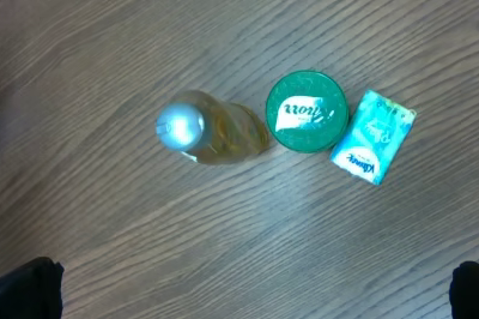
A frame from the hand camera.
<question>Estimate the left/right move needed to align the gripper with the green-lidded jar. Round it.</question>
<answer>Right: 3 centimeters</answer>
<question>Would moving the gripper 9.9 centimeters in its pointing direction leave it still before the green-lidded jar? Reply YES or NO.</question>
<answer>YES</answer>
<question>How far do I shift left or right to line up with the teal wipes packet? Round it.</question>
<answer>Right: 9 centimeters</answer>
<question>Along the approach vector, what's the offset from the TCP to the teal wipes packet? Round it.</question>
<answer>24 centimeters</answer>
